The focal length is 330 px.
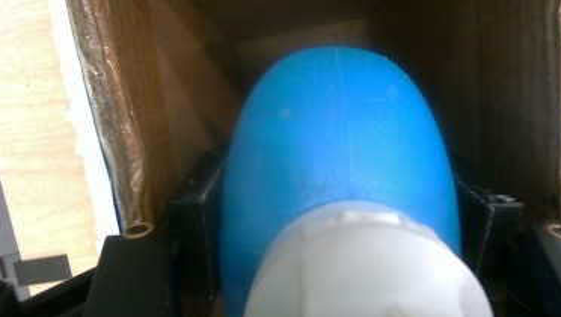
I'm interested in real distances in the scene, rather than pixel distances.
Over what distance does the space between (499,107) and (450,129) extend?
0.098 feet

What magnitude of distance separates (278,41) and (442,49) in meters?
0.123

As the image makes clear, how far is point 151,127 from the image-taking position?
8.2 centimetres

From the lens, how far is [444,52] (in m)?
0.112

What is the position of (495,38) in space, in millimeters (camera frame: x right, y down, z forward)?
(56, -31, 82)

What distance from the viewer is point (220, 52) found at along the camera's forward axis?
0.556ft

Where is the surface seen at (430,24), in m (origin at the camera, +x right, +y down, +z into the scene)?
(0.057, -0.050, 0.120)

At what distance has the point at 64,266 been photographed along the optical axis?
263 millimetres

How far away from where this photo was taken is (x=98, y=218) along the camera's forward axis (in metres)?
0.245

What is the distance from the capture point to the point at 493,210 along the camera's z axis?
66 mm

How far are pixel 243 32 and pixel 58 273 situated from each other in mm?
237

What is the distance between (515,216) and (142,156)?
0.082 meters

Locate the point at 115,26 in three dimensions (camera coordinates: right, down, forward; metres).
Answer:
(-0.036, -0.029, 0.072)

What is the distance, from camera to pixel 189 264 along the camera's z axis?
0.239 ft

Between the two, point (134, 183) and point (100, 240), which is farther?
point (100, 240)

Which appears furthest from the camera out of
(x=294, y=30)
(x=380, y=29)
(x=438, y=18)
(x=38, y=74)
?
(x=38, y=74)

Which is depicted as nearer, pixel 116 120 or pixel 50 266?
pixel 116 120

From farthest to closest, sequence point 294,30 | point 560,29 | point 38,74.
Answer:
point 38,74 > point 294,30 > point 560,29

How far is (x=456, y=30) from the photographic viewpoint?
102 millimetres

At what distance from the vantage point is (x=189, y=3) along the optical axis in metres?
0.126

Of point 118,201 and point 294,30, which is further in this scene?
point 294,30

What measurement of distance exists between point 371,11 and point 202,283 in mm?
179

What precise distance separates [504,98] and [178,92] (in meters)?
0.093
